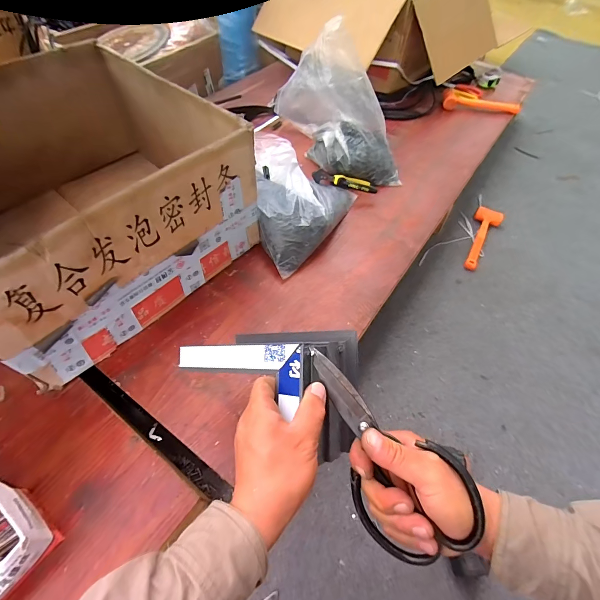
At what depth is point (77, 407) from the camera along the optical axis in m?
0.553

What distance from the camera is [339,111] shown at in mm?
860

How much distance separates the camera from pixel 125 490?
48.2 centimetres

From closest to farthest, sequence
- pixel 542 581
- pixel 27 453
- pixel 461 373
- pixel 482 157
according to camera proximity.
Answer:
pixel 542 581 < pixel 27 453 < pixel 461 373 < pixel 482 157

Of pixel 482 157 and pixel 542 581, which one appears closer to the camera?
pixel 542 581

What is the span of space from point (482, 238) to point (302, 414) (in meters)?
0.972

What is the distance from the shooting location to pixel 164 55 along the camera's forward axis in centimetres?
105.0

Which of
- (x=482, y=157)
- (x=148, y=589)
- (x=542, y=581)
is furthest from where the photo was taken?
(x=482, y=157)

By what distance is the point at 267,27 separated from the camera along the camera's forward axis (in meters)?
1.226

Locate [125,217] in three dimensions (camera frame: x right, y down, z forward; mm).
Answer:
(-248, -117, 471)

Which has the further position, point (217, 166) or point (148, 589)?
point (217, 166)

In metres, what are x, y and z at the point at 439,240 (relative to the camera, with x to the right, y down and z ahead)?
(0.437, -0.186, 1.033)

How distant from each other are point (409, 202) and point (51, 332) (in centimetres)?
82.9

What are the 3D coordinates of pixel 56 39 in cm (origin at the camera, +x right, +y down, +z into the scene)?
(-81.1, -86.8, 110.5)

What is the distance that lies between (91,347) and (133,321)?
7.7cm

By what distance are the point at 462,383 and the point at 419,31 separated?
1088 mm

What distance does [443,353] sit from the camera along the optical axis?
80.4cm

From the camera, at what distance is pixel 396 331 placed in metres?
0.837

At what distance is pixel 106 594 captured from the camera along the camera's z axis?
21.4 cm

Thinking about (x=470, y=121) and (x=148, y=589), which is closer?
(x=148, y=589)

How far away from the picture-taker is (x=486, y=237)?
40.85 inches

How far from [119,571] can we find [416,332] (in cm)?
75.4

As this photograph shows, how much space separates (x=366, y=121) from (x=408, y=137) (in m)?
0.290
